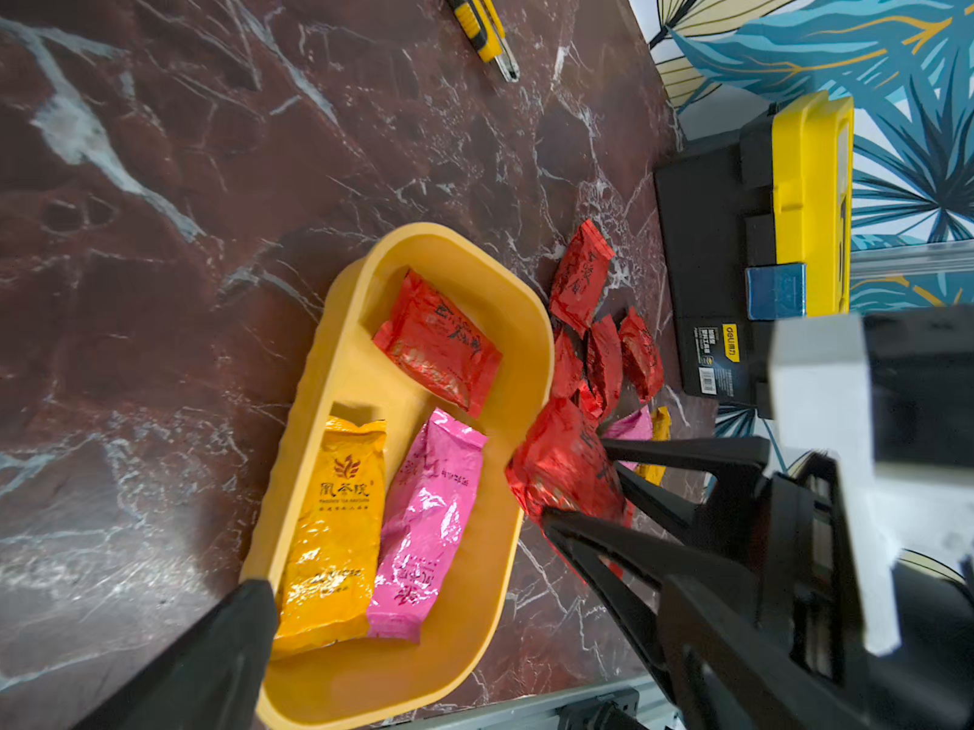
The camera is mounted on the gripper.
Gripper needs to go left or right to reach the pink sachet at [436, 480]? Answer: Left
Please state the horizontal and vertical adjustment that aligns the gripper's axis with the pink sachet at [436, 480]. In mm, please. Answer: Left by 18 millimetres, down by 99 millimetres
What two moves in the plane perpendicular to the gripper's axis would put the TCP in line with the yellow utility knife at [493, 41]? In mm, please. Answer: Right by 22 millimetres, up by 152 millimetres
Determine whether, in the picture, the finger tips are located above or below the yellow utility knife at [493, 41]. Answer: Below
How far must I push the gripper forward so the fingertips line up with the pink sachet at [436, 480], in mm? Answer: 147 millimetres
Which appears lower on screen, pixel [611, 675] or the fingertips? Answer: Pixel [611, 675]
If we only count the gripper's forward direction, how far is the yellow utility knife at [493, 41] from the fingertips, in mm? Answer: 314 millimetres
